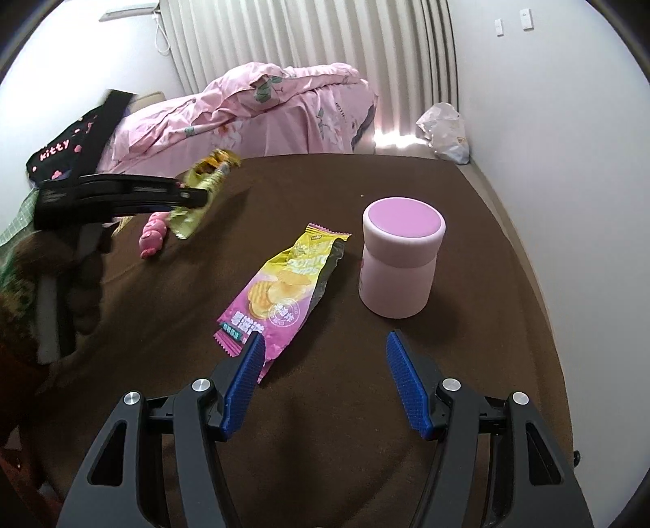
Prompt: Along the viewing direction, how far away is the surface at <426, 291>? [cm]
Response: 15.8

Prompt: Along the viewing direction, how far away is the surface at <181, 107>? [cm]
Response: 61.6

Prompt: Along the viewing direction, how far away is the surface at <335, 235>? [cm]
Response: 20.4

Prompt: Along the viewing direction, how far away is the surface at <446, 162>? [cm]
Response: 37.6

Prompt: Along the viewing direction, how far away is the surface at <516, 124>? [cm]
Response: 69.4

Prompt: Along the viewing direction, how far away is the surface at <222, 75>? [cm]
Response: 179.9

